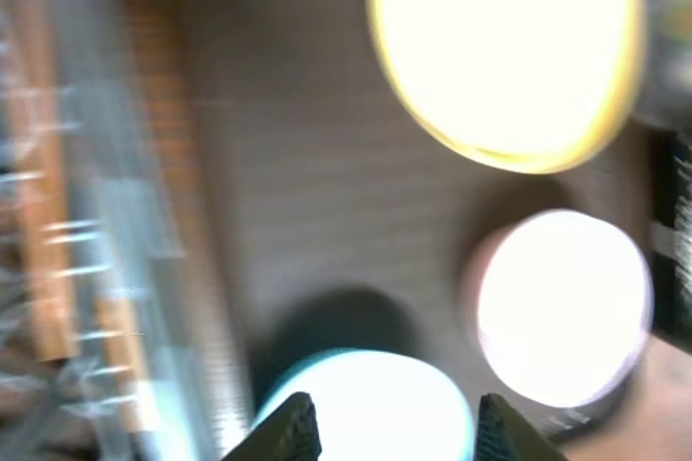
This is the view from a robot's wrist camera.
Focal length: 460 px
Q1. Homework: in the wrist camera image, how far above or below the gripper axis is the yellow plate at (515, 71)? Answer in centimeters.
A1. up by 4.8 cm

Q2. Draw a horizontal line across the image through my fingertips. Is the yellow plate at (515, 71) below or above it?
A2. above

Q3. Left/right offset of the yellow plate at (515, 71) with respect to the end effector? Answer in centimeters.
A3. right by 8.3 cm

